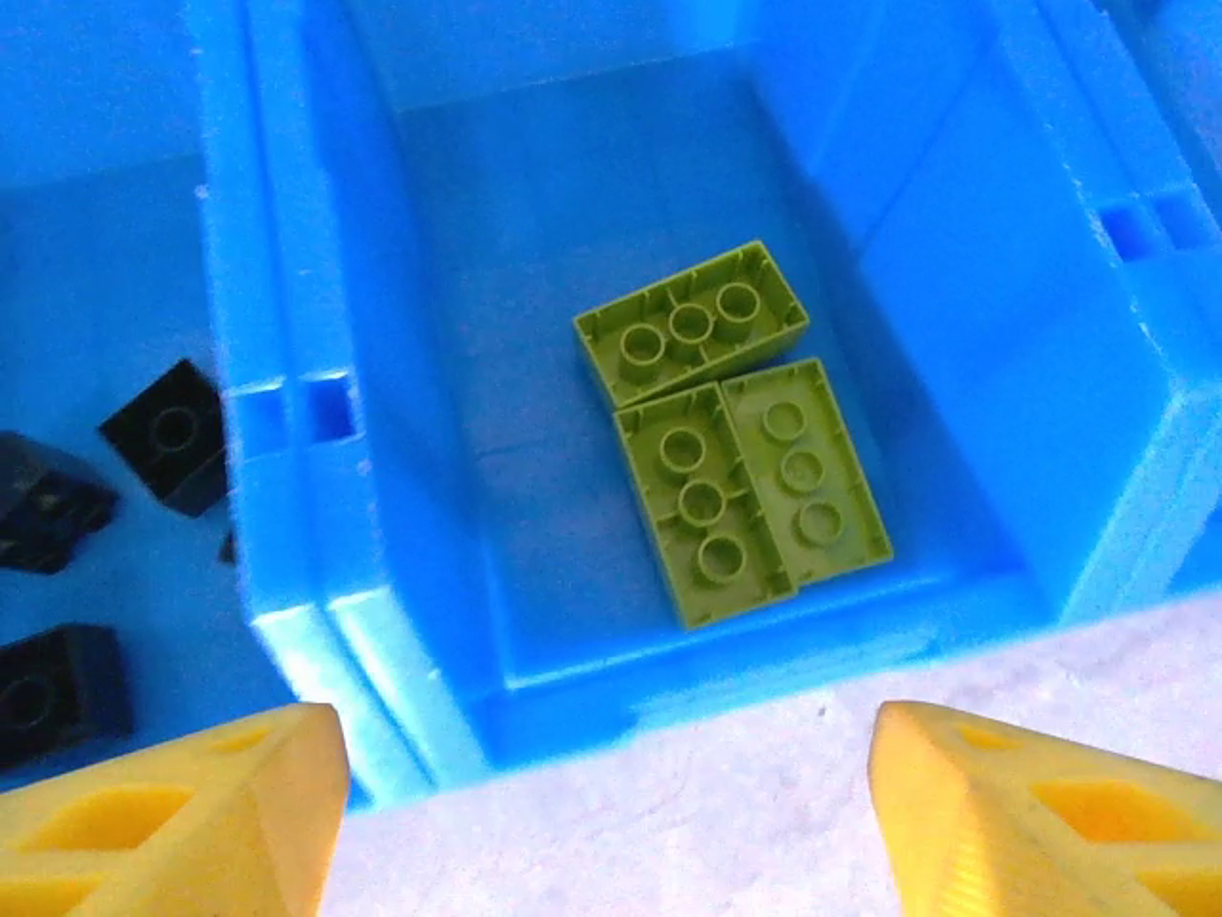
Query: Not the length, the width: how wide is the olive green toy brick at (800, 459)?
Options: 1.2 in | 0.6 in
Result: 1.2 in
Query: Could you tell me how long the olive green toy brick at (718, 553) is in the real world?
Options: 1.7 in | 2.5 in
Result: 2.5 in
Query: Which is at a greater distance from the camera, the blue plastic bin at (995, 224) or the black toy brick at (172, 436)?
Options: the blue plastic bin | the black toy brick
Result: the black toy brick
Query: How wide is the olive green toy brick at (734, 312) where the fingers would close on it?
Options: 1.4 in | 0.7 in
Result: 1.4 in
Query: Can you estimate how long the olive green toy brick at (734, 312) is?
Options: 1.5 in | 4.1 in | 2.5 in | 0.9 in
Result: 2.5 in
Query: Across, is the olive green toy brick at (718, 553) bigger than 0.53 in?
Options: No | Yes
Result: Yes
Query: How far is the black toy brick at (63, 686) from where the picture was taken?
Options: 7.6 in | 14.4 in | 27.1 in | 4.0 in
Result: 7.6 in
